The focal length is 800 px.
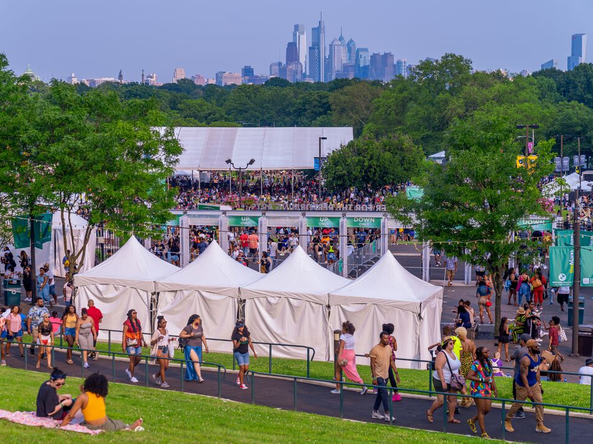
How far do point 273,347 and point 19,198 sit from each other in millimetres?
11819

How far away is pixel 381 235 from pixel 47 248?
543 inches

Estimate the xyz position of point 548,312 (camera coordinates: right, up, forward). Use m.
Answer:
(8.61, -3.11, 27.31)

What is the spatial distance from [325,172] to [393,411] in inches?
1902

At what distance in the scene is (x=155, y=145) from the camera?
94.0ft

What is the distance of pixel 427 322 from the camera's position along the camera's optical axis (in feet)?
63.4

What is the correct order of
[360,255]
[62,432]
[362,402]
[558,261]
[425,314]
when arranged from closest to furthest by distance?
1. [62,432]
2. [362,402]
3. [425,314]
4. [558,261]
5. [360,255]

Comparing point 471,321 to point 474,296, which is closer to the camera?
point 471,321

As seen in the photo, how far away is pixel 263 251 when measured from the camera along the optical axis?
3511cm

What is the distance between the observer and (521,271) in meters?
27.9

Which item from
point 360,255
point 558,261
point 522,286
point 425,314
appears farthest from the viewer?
point 360,255

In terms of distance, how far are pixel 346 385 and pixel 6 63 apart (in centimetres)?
2041

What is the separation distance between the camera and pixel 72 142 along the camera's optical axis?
26379 millimetres

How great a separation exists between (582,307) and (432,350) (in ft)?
34.0

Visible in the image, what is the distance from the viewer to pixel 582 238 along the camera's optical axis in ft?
95.8

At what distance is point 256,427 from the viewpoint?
12298mm

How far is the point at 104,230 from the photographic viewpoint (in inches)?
1362

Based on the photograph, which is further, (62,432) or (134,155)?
(134,155)

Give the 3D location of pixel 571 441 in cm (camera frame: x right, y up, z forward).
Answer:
(423, -337, 1230)

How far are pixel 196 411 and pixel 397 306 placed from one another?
7382 millimetres

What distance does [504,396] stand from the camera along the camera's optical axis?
14.7 metres

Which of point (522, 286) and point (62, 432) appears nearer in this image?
point (62, 432)

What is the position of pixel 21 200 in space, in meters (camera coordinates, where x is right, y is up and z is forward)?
(-9.54, 0.76, 27.52)
